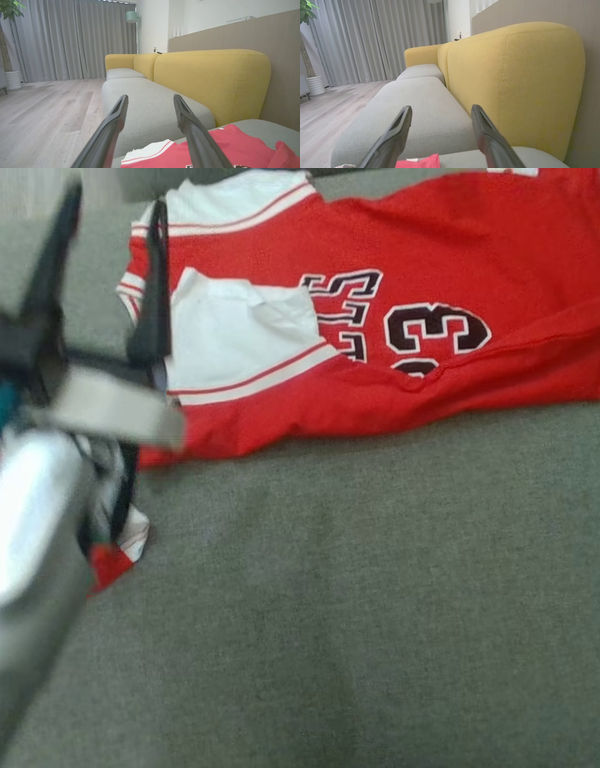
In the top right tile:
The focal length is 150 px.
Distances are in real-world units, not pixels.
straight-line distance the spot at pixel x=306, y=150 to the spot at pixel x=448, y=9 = 291.9 centimeters
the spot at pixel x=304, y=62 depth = 251.0 centimeters
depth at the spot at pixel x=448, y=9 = 292.5 centimeters
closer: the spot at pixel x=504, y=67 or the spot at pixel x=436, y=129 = the spot at pixel x=504, y=67
